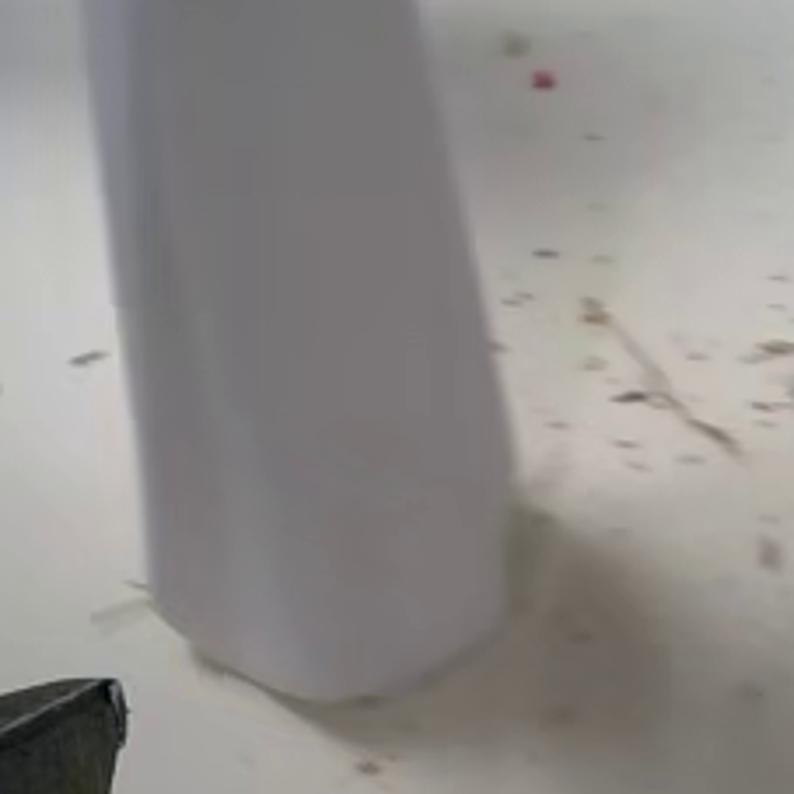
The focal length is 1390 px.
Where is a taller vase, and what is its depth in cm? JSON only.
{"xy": [292, 274], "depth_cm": 19.1}
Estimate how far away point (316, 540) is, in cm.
22.2
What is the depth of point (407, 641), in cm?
24.3
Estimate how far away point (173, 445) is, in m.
0.219
